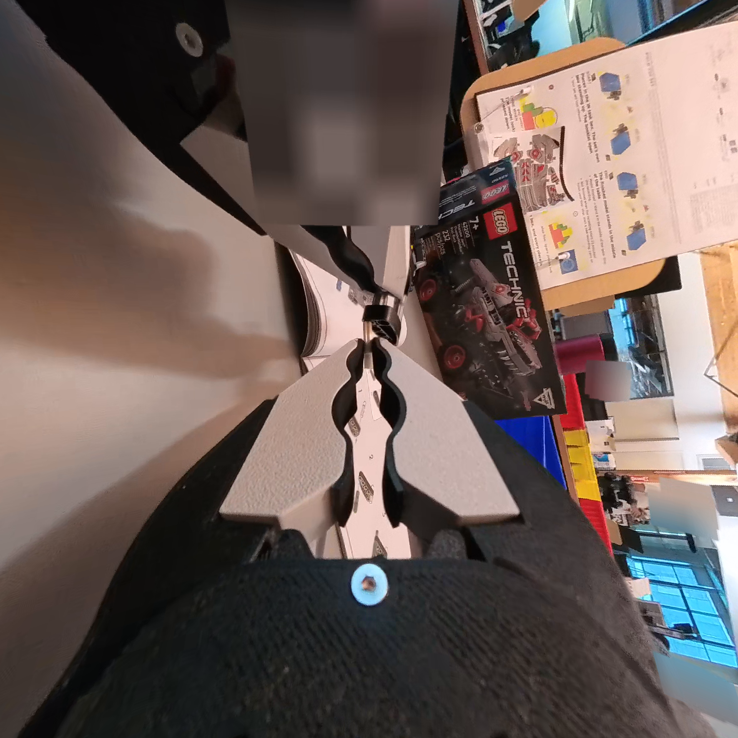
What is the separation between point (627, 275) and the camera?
0.448 metres

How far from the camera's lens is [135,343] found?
13.6 cm

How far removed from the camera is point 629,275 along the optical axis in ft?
1.470

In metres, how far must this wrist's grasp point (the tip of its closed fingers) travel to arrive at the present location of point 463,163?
1.010

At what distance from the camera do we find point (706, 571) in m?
4.913

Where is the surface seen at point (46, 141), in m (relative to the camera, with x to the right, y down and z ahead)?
(-0.128, -0.090, 0.123)

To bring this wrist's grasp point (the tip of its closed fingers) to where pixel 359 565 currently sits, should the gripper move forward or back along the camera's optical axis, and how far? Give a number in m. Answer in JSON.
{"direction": "back", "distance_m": 0.100}

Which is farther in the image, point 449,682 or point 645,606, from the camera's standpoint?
point 645,606

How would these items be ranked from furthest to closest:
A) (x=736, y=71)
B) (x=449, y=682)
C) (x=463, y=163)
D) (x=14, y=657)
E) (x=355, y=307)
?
(x=463, y=163) > (x=736, y=71) > (x=355, y=307) > (x=14, y=657) > (x=449, y=682)

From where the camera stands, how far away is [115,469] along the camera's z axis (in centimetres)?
12.3

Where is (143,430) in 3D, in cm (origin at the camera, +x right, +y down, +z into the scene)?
(-9.6, 2.6, 13.2)

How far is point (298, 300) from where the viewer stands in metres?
0.226

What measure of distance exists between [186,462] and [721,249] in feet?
24.400

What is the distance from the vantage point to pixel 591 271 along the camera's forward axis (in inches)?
17.74

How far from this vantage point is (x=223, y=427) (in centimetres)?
16.2

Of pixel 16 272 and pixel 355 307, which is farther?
pixel 355 307

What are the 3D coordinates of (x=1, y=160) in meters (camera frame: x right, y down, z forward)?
(-0.132, -0.075, 0.111)

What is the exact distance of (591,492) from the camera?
1.702m

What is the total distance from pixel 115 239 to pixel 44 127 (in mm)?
44

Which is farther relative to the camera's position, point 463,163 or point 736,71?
point 463,163

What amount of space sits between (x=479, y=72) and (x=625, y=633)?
210.3 cm

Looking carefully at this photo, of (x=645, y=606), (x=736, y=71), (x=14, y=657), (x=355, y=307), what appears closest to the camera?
(x=14, y=657)

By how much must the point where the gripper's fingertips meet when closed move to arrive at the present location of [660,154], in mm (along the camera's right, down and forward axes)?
(404, -283, 276)

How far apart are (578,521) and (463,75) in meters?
2.348

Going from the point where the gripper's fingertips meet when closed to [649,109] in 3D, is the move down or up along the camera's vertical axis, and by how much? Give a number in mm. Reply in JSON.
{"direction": "up", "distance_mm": 340}

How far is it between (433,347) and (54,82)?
38.4cm

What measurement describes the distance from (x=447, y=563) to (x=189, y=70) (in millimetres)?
128
